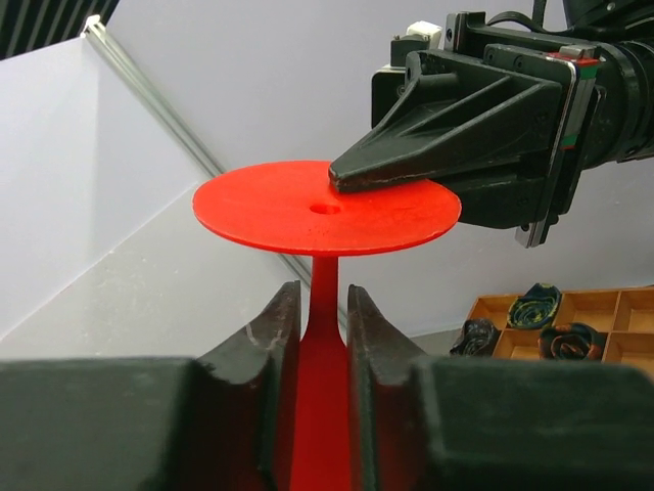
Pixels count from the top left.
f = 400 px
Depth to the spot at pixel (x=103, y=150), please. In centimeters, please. 75.6 cm
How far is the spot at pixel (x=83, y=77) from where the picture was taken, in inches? 30.2 in
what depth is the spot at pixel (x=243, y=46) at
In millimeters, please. 726 mm
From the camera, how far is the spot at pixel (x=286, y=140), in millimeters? 809 mm
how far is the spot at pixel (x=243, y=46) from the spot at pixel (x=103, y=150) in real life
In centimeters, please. 33.0 cm
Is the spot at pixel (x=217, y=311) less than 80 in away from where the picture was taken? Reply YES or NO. YES
